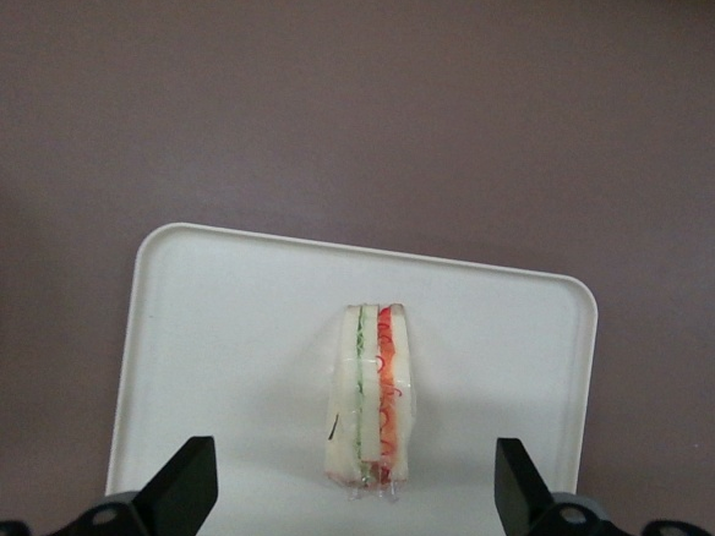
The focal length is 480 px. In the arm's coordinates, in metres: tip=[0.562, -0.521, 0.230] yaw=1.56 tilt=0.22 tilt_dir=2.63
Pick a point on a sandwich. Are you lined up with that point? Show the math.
Sandwich: pixel (371, 399)
Going straight down, the gripper lands at: (350, 370)
Gap right in the picture ≈ 0.014 m
Gap up in the picture ≈ -0.018 m
Picture right, in the arm's axes = (cos(yaw), sin(yaw)) = (cos(1.56), sin(1.56)) = (0.011, 1.000)
Picture up, in the arm's axes = (-sin(yaw), cos(yaw)) = (-1.000, 0.011)
Move = gap right × picture right + gap up × picture up = 0.014 × (0.011, 1.000) + (-0.018) × (-1.000, 0.011) = (0.018, 0.014) m
New position = tip + move = (0.562, -0.521) + (0.018, 0.014) = (0.580, -0.507) m
Length of the move = √(0.018² + 0.014²) = 0.023 m
Lined up (within 0.02 m)? 0.023 ≥ 0.02, so no
